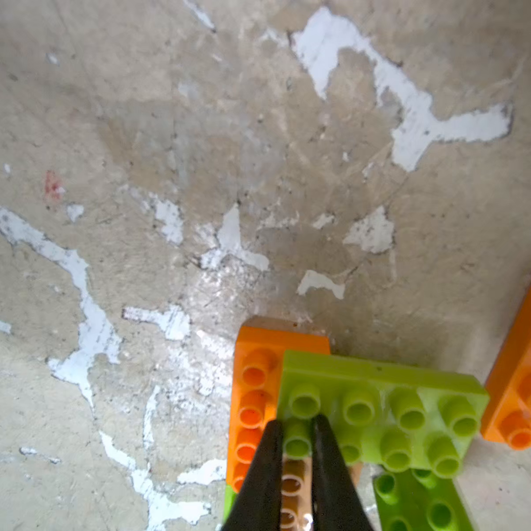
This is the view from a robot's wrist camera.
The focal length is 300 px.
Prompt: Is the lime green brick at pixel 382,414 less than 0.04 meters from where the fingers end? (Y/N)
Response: Y

